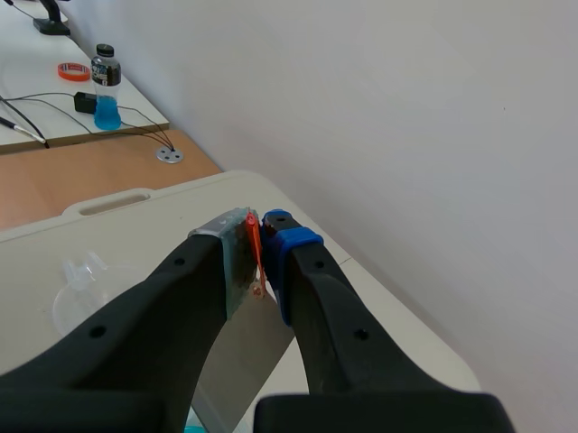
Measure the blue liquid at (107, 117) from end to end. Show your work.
Real size: about 9.1 cm
Endpoints: (107, 96), (107, 130)
Size in the image = 130 - 96 = 34 px
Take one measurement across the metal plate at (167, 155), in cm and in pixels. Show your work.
Real size: about 7.4 cm
Endpoints: (155, 152), (182, 157)
Size in the image = sqrt((182 - 155)^2 + (157 - 152)^2) = 27 px
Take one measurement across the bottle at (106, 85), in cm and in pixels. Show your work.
Real size: about 22.5 cm
Endpoints: (106, 44), (106, 129)
Size in the image = 129 - 44 = 85 px
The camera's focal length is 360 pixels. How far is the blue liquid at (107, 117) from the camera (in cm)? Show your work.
Depth = focal length * real size / size in the image = 360 * 9.1 / 34 = 96.4 cm
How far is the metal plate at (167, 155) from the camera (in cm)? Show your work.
Depth = focal length * real size / size in the image = 360 * 7.4 / 27 = 98.7 cm
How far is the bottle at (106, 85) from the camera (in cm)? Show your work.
Depth = focal length * real size / size in the image = 360 * 22.5 / 85 = 95.3 cm
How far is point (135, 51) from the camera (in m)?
1.15
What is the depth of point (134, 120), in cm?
105.4
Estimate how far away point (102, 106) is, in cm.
96.8
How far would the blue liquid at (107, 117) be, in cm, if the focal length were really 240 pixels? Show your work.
Depth = focal length * real size / size in the image = 240 * 9.1 / 34 = 64.2 cm
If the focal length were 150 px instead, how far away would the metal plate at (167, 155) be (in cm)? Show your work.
Depth = focal length * real size / size in the image = 150 * 7.4 / 27 = 41.1 cm
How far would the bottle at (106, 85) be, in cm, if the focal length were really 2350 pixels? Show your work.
Depth = focal length * real size / size in the image = 2350 * 22.5 / 85 = 622.1 cm
